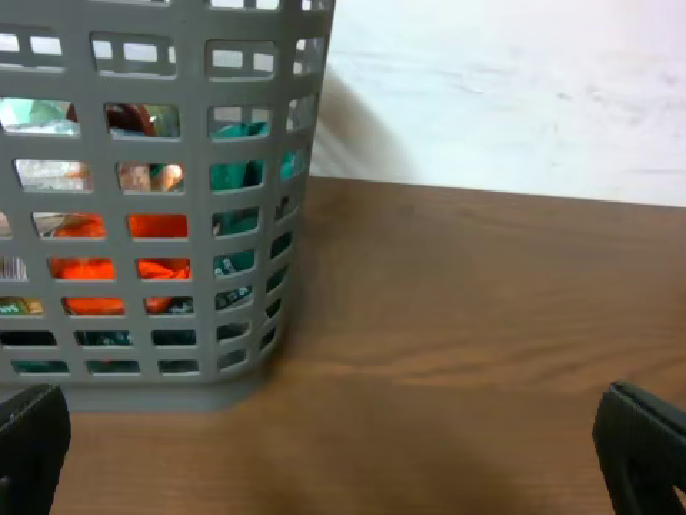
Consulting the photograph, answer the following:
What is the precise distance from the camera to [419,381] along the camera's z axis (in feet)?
1.080

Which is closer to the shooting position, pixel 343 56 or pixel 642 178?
pixel 343 56

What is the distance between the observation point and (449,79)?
55.5 cm

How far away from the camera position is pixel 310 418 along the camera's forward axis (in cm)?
29.4

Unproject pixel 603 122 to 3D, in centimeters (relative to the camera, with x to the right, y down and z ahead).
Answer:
(32.9, -17.1, 58.1)

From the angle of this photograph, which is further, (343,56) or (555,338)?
(343,56)

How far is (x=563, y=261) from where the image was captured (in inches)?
19.27

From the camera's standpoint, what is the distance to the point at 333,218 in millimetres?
525

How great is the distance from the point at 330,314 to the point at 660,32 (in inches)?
19.75

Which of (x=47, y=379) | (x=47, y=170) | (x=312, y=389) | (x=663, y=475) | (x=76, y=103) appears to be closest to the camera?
(x=663, y=475)

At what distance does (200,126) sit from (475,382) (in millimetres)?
260

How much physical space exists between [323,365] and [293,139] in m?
0.186

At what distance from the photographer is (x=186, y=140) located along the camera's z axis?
0.170 meters

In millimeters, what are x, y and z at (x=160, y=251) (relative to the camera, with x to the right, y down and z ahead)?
(-78, -3, 199)

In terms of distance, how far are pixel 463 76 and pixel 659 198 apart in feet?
1.096

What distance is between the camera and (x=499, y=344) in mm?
370

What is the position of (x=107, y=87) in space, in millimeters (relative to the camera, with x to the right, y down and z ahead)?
(-80, -57, 156)

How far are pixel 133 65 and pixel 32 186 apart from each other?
0.810 feet

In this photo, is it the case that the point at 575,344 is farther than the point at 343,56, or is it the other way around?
the point at 343,56

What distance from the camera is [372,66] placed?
0.549 m

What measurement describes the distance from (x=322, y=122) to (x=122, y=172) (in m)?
0.431

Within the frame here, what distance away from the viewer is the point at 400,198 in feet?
1.921

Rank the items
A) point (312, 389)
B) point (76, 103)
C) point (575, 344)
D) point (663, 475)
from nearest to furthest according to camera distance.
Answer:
point (663, 475) < point (76, 103) < point (312, 389) < point (575, 344)
